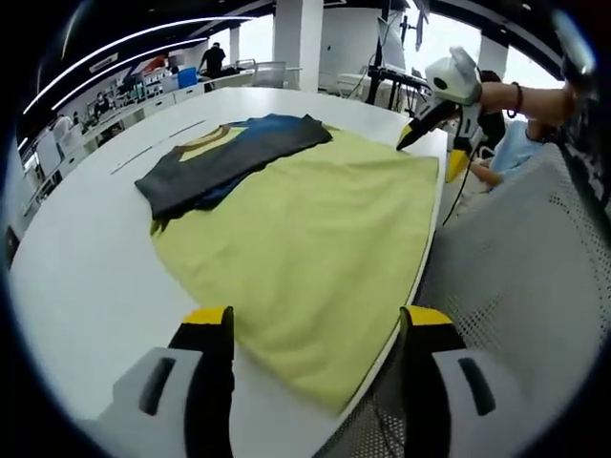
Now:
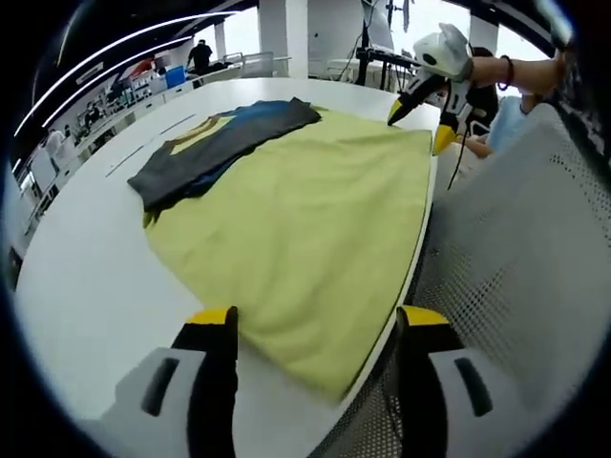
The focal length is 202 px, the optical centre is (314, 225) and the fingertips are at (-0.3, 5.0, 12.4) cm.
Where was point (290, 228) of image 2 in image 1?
[299, 250]
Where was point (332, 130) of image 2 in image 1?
[342, 152]
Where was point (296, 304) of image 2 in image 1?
[302, 324]
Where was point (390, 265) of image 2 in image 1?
[392, 291]
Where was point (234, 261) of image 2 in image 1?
[243, 279]
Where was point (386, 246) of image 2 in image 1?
[389, 273]
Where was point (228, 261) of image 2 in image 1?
[237, 279]
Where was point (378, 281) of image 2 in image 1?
[380, 305]
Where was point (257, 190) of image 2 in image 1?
[267, 209]
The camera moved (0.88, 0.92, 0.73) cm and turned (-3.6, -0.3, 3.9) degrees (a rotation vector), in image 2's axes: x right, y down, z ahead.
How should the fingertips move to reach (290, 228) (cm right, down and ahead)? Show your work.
Match in image 1: (299, 250)
Lens distortion: small
Without the rotation = (299, 250) rotated by (3.6, 0.3, -3.9) degrees = (301, 238)
Parallax in x = 301 - 290 = 11 px
Pixels from centre = 301 - 314 = -13 px
Depth = (focal length · move right - pixels from centre · move ahead) / parallax = (202 · 0.88 - (-13) · 0.73) / 11 = (177.76 - (-9.49)) / 11 = 187.25 / 11 = 17.0 cm
Right of the camera = (x - centre x) · depth / focal length = (290 - 314) · 17.0 / 202 = -2.0 cm
Down from the camera = (y - centre y) · depth / focal length = (228 - 225) · 17.0 / 202 = 0.3 cm
From the fingertips = (right, down, depth) - fingertips = (-2.0, 0.3, 17.0) - (-0.3, 5.0, 12.4) = (-1.7, -4.7, 4.6) cm
Is that point where the fingertips would close? no
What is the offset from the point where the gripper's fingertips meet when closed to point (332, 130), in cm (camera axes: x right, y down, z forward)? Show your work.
Match in image 1: (342, 152)
Lens distortion: small
Without the rotation = (342, 152) rotated by (3.6, 0.3, -3.9) degrees = (338, 135)
Parallax in x = 338 - 332 = 6 px, too small to triangulate
Depth by eye ≈ 28.8 cm
Right of the camera ≈ 2.8 cm
Down from the camera ≈ -14.8 cm
From the fingertips = (right, down, depth) - fingertips = (2.8, -14.8, 28.8) - (-0.3, 5.0, 12.4) = (3.1, -19.8, 16.4) cm
Is that point where the fingertips would close? no
